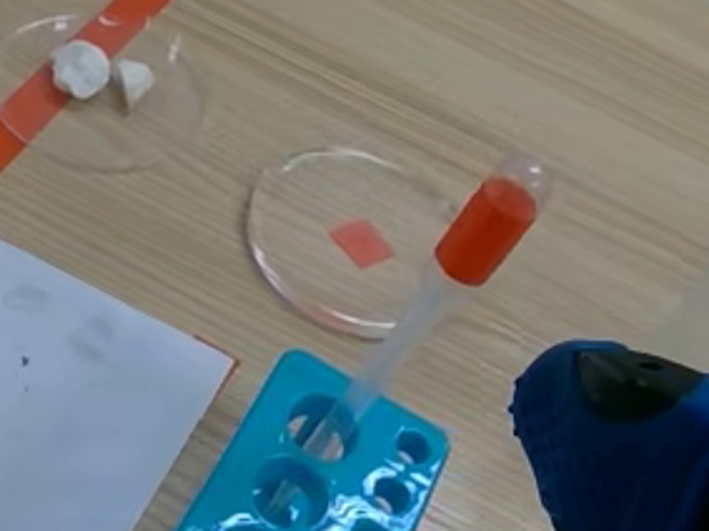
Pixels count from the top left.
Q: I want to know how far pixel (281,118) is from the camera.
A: 43.3 centimetres.
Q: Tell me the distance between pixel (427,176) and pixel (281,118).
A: 6.8 centimetres.
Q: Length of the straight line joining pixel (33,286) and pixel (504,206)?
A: 19.9 centimetres.
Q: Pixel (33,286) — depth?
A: 33.7 centimetres.
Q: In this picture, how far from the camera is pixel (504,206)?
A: 19.9 centimetres.
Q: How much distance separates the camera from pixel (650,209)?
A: 47.1 centimetres.
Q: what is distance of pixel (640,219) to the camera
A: 46.4 centimetres.
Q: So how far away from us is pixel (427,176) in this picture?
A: 43.8 centimetres.
